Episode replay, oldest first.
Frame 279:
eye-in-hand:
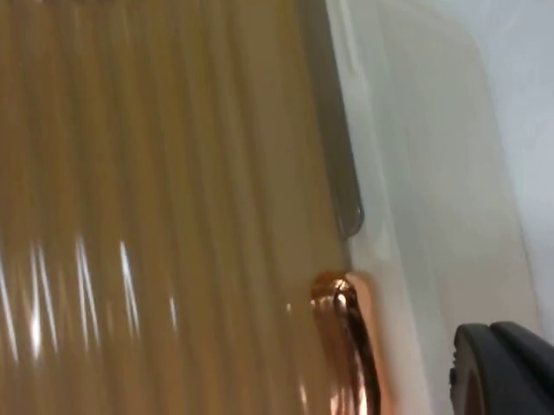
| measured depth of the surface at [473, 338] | 4.3 inches |
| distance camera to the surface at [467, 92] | 9.5 inches |
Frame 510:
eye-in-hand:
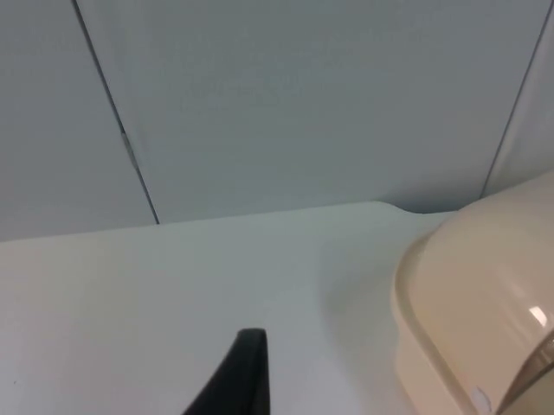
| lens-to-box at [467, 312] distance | 13.6 inches |
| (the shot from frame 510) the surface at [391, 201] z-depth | 25.5 inches |
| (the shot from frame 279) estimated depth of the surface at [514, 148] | 9.2 inches |
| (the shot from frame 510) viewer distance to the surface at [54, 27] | 16.8 inches |
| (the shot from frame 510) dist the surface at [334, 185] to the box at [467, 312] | 11.5 inches |
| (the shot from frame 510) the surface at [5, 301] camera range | 22.7 inches |
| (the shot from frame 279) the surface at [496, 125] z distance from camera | 9.5 inches |
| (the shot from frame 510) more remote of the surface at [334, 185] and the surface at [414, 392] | The surface at [334, 185] |
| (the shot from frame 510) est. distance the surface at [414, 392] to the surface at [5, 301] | 16.9 inches |
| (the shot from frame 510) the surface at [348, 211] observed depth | 25.1 inches |
